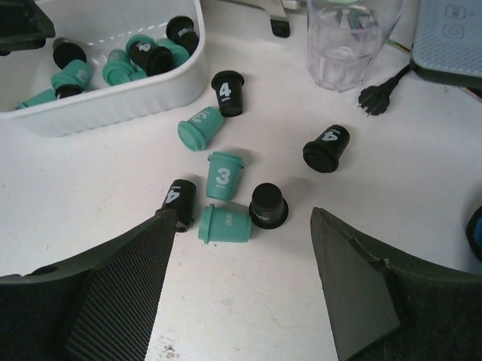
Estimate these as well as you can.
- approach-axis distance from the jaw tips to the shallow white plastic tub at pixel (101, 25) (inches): 12
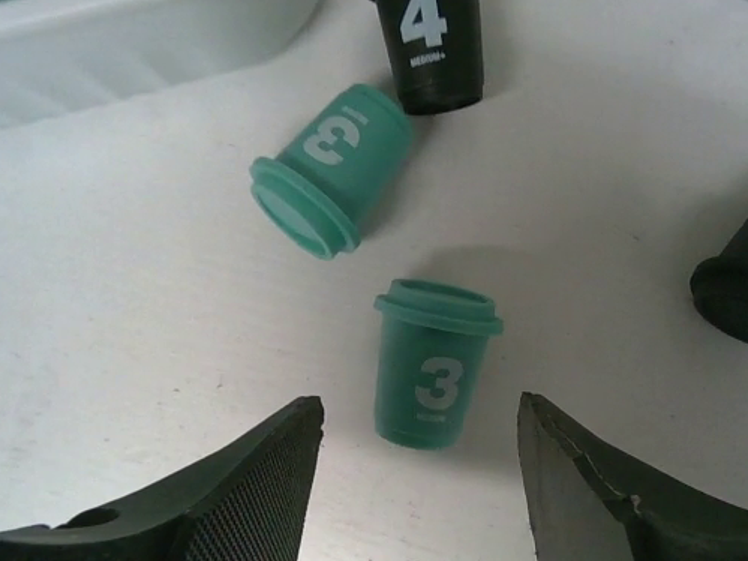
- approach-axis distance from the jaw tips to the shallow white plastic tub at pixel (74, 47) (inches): 2
